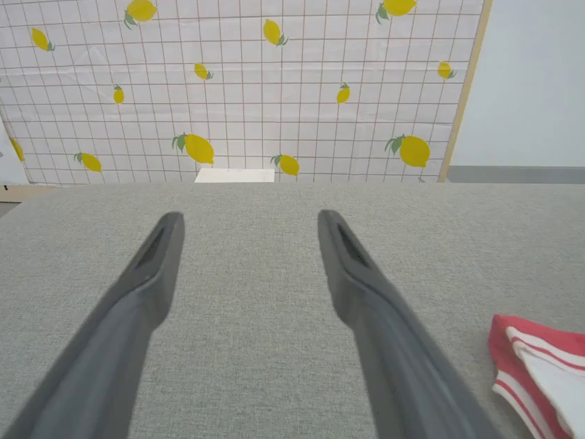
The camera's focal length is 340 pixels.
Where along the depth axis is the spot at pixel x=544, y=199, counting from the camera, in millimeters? Approximately 442 millimeters.
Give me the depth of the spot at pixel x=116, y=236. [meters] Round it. Around 0.34 meters.
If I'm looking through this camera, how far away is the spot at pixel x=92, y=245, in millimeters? About 321 millimeters.
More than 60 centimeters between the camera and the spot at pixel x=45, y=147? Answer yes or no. Yes.
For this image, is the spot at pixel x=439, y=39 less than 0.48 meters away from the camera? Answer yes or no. No.
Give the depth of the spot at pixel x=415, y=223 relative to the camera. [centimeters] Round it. 37 centimeters.
